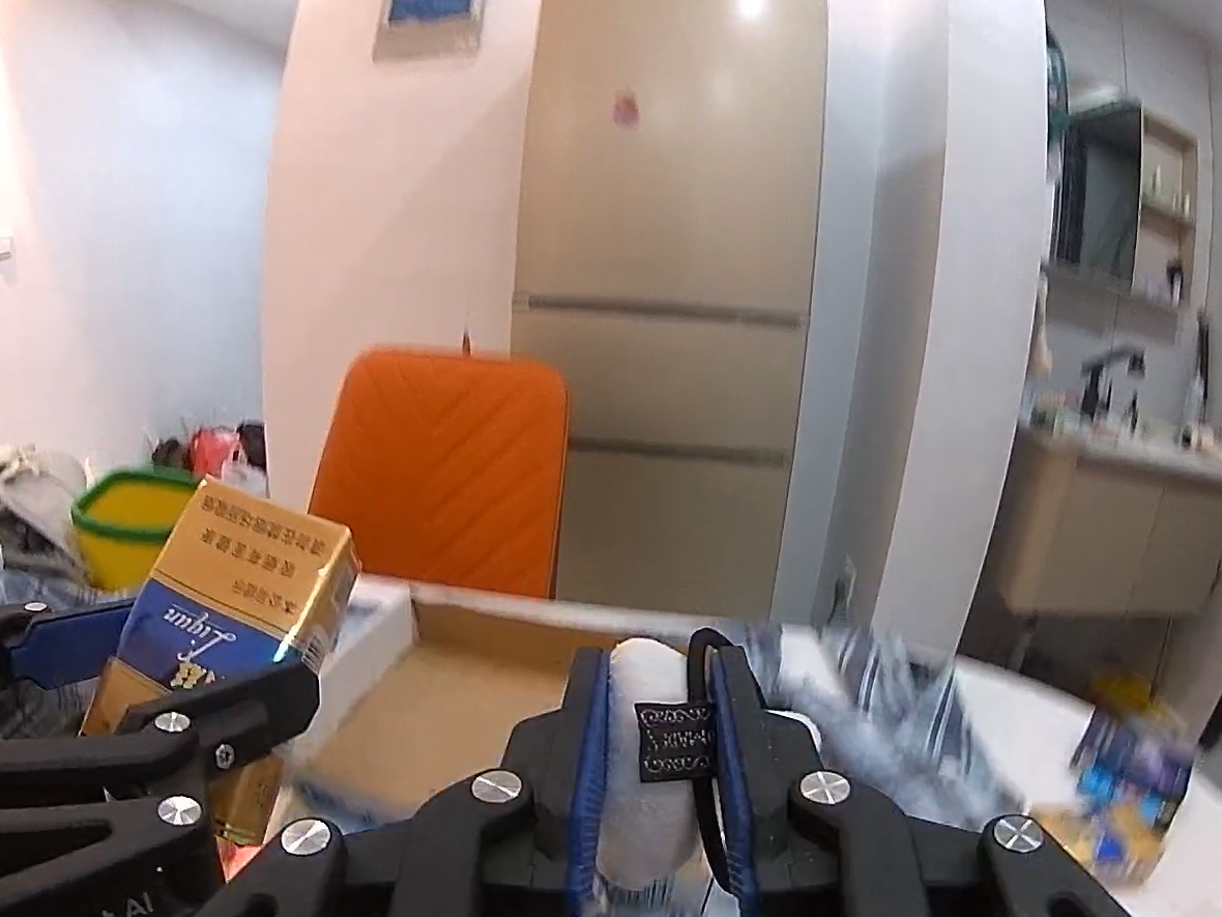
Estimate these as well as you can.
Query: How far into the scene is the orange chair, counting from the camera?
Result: about 28.1 inches
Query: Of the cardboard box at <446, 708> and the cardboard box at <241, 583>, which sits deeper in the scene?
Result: the cardboard box at <446, 708>
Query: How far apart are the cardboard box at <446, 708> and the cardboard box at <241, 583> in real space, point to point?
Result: about 10.5 inches
